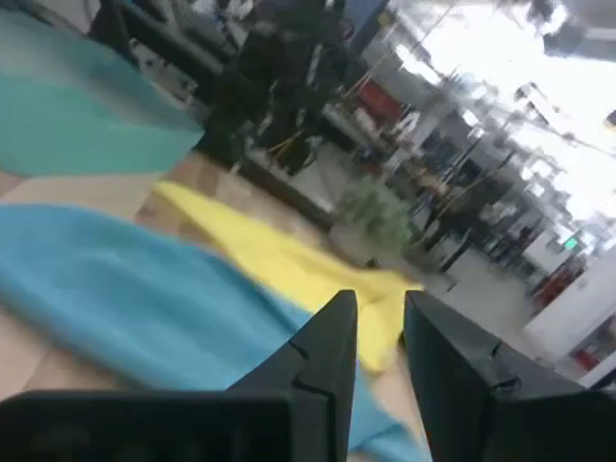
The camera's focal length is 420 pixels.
How far in front of the end effector tip, along its axis, is the blue towel at (143, 302), in centimeters?
=> 17.9 cm.
How far left/right must the TCP travel to sit in line with the blue towel at (143, 302), in centimeters?
=> Left: 15.9 cm.
